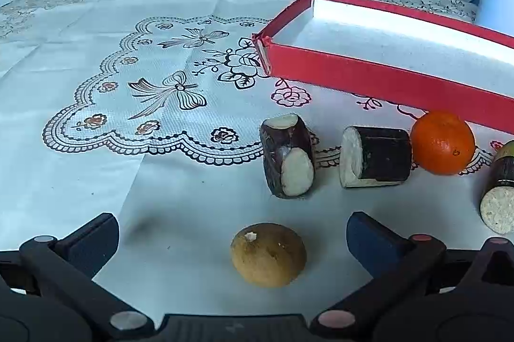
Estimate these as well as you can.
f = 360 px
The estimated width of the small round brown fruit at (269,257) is 0.032 m.
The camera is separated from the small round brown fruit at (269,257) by 0.136 m.
